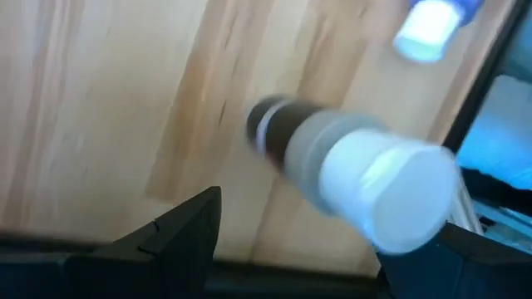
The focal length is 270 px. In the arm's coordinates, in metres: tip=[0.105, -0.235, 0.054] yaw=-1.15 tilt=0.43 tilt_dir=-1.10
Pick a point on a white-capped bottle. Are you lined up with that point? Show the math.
White-capped bottle: pixel (349, 179)
Going straight down, the gripper lands at: (250, 160)
Error right in the image ≈ -0.008 m, after correcting for the viewing angle (in raw pixels, the point is right of the landing spot)
Error up in the image ≈ 0.027 m, after correcting for the viewing angle (in raw pixels, the point is below the landing spot)
Image right, in the arm's axes = (cos(yaw), sin(yaw)) = (cos(-1.15), sin(-1.15)) = (0.408, -0.913)
Image up, in the arm's axes = (-sin(yaw), cos(yaw)) = (0.913, 0.408)
Move = error right * image right + error up * image up = -0.008 * (0.408, -0.913) + 0.027 * (0.913, 0.408) = (0.021, 0.018) m
New position = tip + move = (0.105, -0.235) + (0.021, 0.018) = (0.126, -0.217) m
Length of the move = sqrt(0.021^2 + 0.018^2) = 0.028 m
Lined up (within 0.02 m)? 0.028 >= 0.02, so no
